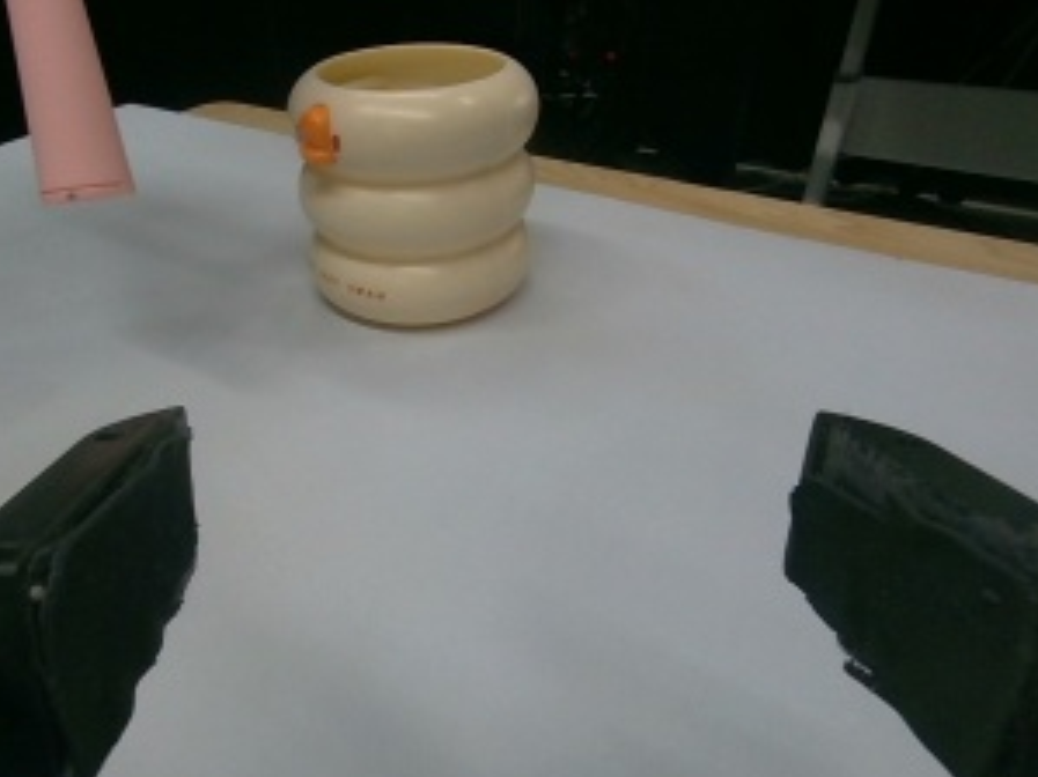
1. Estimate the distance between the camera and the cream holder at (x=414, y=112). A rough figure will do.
Approx. 272 millimetres
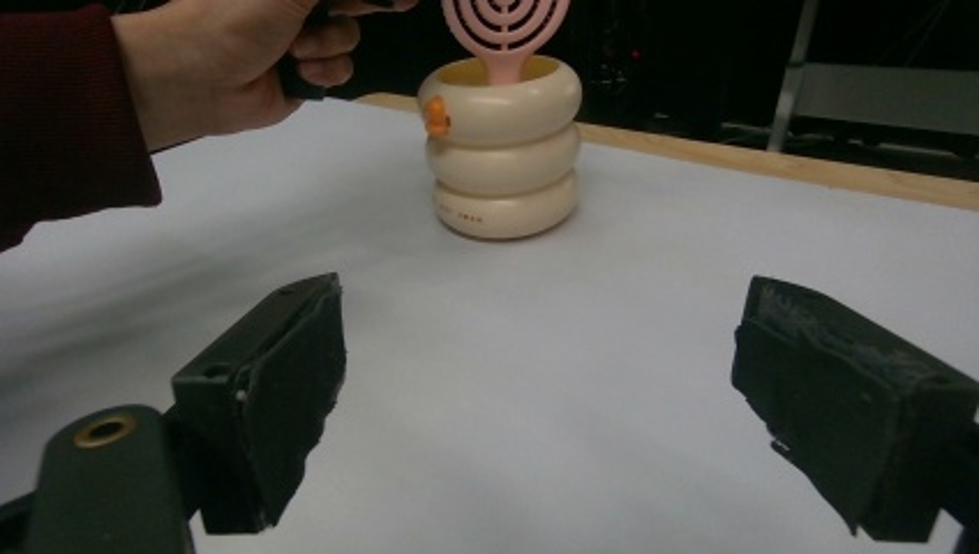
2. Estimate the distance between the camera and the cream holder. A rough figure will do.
Approx. 289 millimetres
